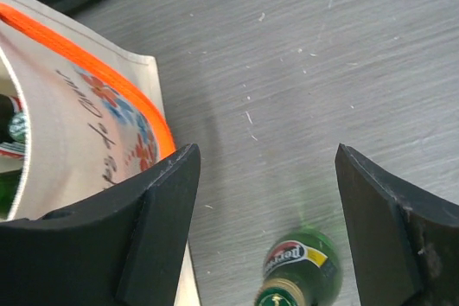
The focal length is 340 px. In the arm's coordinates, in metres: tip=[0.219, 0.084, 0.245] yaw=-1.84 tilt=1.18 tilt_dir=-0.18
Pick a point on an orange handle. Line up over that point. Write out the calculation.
Orange handle: pixel (47, 37)
Going straight down, the gripper lands at: (316, 191)
Error right in the picture ≈ -0.164 m
Error up in the picture ≈ 0.093 m
Picture right, in the arm's axes = (cos(yaw), sin(yaw)) = (cos(-1.84), sin(-1.84)) = (-0.266, -0.964)
Picture up, in the arm's axes = (-sin(yaw), cos(yaw)) = (0.964, -0.266)
Move = error right * picture right + error up * picture up = -0.164 * (-0.266, -0.964) + 0.093 * (0.964, -0.266) = (0.133, 0.133) m
Goal = tip + move = (0.219, 0.084) + (0.133, 0.133) = (0.352, 0.217) m
Distance to move = sqrt(0.133^2 + 0.133^2) = 0.188 m
Lined up before moving (within 0.02 m)? 0.188 >= 0.02, so no
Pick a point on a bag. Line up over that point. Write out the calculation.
Bag: pixel (89, 93)
Going straight down, the gripper lands at: (316, 191)
Error right in the picture ≈ -0.136 m
Error up in the picture ≈ 0.055 m
Picture right, in the arm's axes = (cos(yaw), sin(yaw)) = (cos(-1.84), sin(-1.84)) = (-0.266, -0.964)
Picture up, in the arm's axes = (-sin(yaw), cos(yaw)) = (0.964, -0.266)
Move = error right * picture right + error up * picture up = -0.136 * (-0.266, -0.964) + 0.055 * (0.964, -0.266) = (0.089, 0.116) m
Goal = tip + move = (0.219, 0.084) + (0.089, 0.116) = (0.308, 0.200) m
Distance to move = sqrt(0.089^2 + 0.116^2) = 0.146 m
Lined up before moving (within 0.02 m)? 0.146 >= 0.02, so no
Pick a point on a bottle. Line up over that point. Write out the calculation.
Bottle: pixel (302, 269)
Going straight down, the gripper lands at: (316, 191)
Error right in the picture ≈ 0.001 m
Error up in the picture ≈ -0.060 m
Picture right, in the arm's axes = (cos(yaw), sin(yaw)) = (cos(-1.84), sin(-1.84)) = (-0.266, -0.964)
Picture up, in the arm's axes = (-sin(yaw), cos(yaw)) = (0.964, -0.266)
Move = error right * picture right + error up * picture up = 0.001 * (-0.266, -0.964) + (-0.060) * (0.964, -0.266) = (-0.058, 0.015) m
Goal = tip + move = (0.219, 0.084) + (-0.058, 0.015) = (0.161, 0.099) m
Distance to move = sqrt((-0.058)^2 + 0.015^2) = 0.060 m
Lined up before moving (within 0.02 m)? 0.060 >= 0.02, so no
